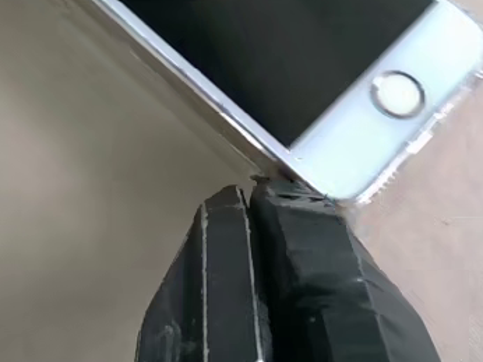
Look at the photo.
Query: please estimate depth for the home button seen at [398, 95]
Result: Roughly 10.5 cm.
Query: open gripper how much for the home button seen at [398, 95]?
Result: Roughly 1.0 cm.
